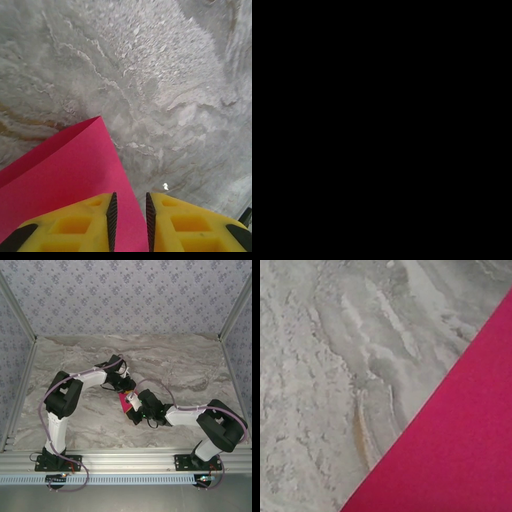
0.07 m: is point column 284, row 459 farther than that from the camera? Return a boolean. True
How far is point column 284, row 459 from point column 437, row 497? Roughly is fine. 0.05 m.
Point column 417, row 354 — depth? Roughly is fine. 0.14 m.
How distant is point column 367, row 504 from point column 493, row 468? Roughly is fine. 0.03 m.
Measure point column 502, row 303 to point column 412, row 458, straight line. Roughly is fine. 0.05 m.
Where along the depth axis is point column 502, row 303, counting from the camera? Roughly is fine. 0.14 m.
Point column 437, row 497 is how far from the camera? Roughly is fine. 0.12 m.
